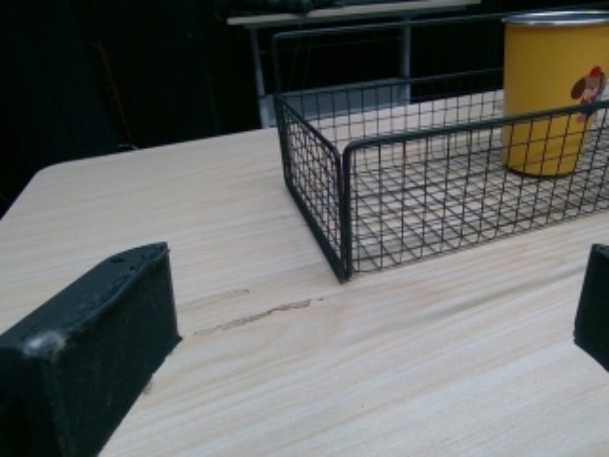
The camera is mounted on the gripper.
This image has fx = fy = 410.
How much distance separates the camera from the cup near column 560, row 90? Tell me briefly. The cup near column 560, row 90 appears at a camera distance of 27.3 centimetres.
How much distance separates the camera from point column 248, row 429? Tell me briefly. Point column 248, row 429 appears at a camera distance of 15.6 centimetres.
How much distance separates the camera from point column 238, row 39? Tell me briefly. Point column 238, row 39 appears at a camera distance of 139.1 centimetres.
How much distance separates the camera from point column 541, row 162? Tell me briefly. Point column 541, row 162 appears at a camera distance of 28.0 centimetres.
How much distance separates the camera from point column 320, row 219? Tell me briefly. Point column 320, row 219 appears at a camera distance of 28.9 centimetres.
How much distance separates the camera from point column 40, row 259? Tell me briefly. Point column 40, row 259 appears at a camera distance of 28.6 centimetres.
